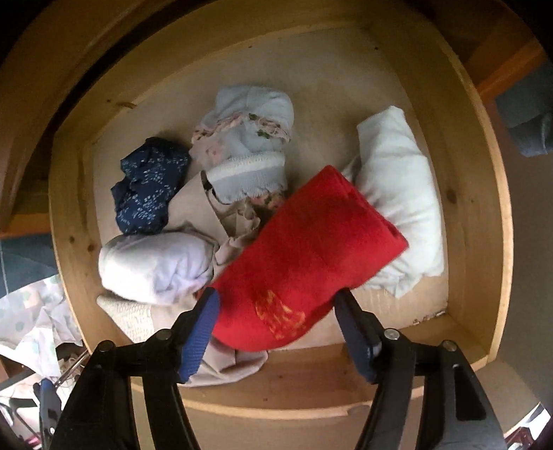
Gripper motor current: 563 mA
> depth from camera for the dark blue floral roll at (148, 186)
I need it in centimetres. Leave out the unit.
16.6
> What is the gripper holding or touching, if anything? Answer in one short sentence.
Its two fingers are on either side of the red cloth bundle and seem to be touching it.
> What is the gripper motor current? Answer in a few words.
563 mA
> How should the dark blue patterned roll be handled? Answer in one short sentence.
Grip it gently around its sides so that it stays rolled up.
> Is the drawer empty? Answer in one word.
No
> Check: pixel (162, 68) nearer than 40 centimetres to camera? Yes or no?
yes
